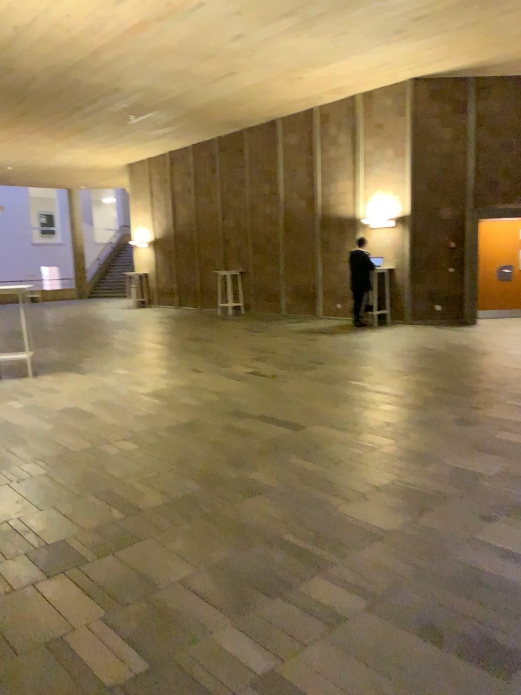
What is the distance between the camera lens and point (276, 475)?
3.83 m

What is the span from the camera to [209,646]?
7.02 ft

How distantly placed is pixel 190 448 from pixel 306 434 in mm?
962

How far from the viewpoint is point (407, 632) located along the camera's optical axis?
218 centimetres

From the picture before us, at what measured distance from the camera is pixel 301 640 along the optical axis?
2143 mm

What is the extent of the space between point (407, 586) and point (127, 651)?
1.19 m

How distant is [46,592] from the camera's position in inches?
101

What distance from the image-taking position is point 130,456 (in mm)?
4328

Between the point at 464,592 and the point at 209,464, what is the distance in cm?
205

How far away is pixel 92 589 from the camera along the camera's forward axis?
2.57 m

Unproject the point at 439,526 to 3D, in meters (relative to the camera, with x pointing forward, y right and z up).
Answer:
(3.06, 0.95, -0.99)

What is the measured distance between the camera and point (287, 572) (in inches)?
103

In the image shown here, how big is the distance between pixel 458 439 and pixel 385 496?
4.19ft

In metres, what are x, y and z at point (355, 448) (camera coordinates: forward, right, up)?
(4.34, 0.72, -0.81)

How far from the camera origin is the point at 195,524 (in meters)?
3.16

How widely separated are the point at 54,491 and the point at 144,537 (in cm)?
95

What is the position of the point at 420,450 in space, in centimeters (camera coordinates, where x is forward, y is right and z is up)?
(423, 118, -81)
